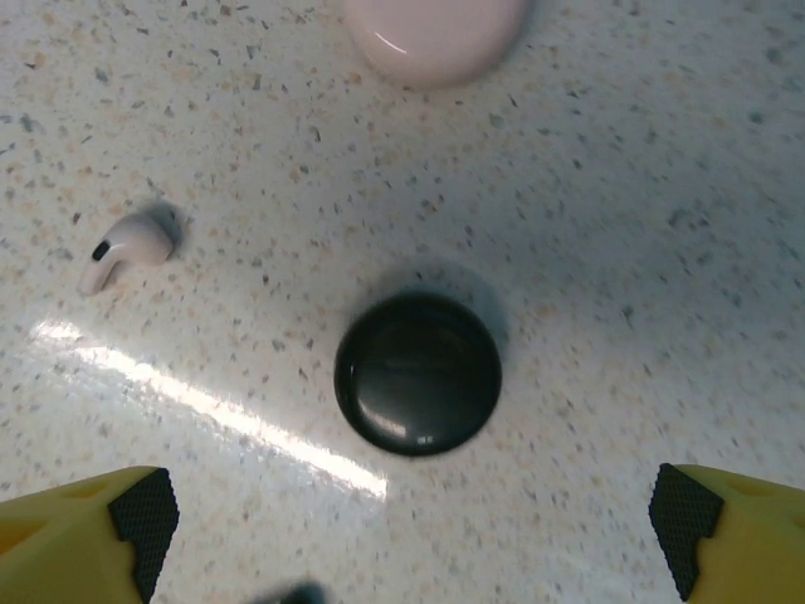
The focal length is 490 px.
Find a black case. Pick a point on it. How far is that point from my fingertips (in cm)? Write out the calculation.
Where the fingertips would meet: pixel (411, 490), depth ≈ 9.3 cm
Black case: pixel (416, 374), depth ≈ 13.7 cm
Ahead = object depth - fingertip depth = 13.7 - 9.3 = 4.4 cm
Right of the fingertips ≈ 0.2 cm
Down from the fingertips ≈ -1.6 cm
Straight-line distance = √(ahead² + right² + down²) = √(4.4² + 0.2² + (-1.6)²) = 4.7 cm
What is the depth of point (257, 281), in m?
0.152
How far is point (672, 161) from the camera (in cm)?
14.7
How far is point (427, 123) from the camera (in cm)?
14.4
